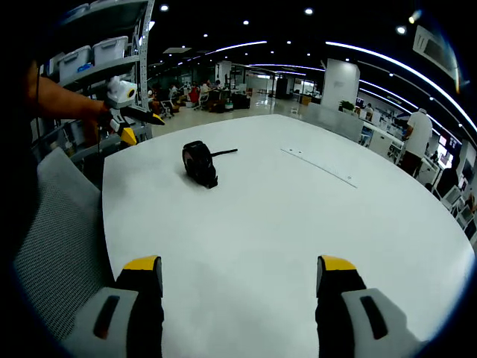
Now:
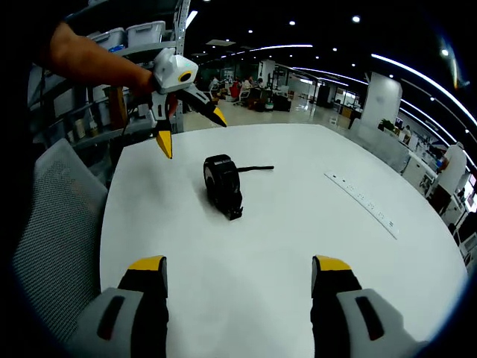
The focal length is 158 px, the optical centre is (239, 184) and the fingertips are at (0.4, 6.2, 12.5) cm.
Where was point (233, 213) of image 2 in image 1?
[211, 183]
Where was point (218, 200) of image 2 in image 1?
[197, 174]
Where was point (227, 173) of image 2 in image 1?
[202, 152]
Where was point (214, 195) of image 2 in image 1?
[194, 171]
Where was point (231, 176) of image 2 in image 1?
[205, 154]
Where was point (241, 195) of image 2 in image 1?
[214, 168]
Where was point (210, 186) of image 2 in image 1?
[190, 166]
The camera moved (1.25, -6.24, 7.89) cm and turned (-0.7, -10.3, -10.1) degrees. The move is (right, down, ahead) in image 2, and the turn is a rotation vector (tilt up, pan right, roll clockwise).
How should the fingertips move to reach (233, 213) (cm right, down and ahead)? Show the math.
In image 1: (211, 183)
Lens distortion: small
Corrected for the turn = (211, 183) rotated by (0.7, 10.3, 10.1) degrees = (240, 179)
Parallax in y = 179 − 213 = -34 px
Pixels from centre = 179 − 184 = -5 px
Depth = (focal length × move down − pixels from centre × move ahead) ÷ parallax = (158 × (-6.24) − (-5) × 7.89) ÷ (-34) = (-985.92 − (-39.45)) ÷ (-34) = -946.47 ÷ (-34) = 27.8 cm
Right of the camera = (x − centre x) × depth ÷ focal length = (233 − 239) × 27.8 ÷ 158 = -1.1 cm
Down from the camera = (y − centre y) × depth ÷ focal length = (213 − 184) × 27.8 ÷ 158 = 5.1 cm
Offset = (right, down, depth) − fingertips = (-1.1, 5.1, 27.8) − (0.4, 6.2, 12.5) = (-1.5, -1.1, 15.3) cm
Between the fingers? no
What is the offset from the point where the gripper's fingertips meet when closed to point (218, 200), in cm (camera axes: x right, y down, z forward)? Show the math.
In image 1: (197, 174)
Lens distortion: small
Corrected for the turn = (197, 174) rotated by (0.7, 10.3, 10.1) degrees = (229, 168)
Parallax in y = 168 − 200 = -32 px
Pixels from centre = 168 − 184 = -16 px
Depth = (focal length × move down − pixels from centre × move ahead) ÷ parallax = (158 × (-6.24) − (-16) × 7.89) ÷ (-32) = (-985.92 − (-126.24)) ÷ (-32) = -859.68 ÷ (-32) = 26.9 cm
Right of the camera ≈ -3.7 cm
Down from the camera ≈ 2.6 cm
Offset = (right, down, depth) − fingertips = (-3.7, 2.6, 26.9) − (0.4, 6.2, 12.5) = (-4.1, -3.6, 14.4) cm
Between the fingers? no
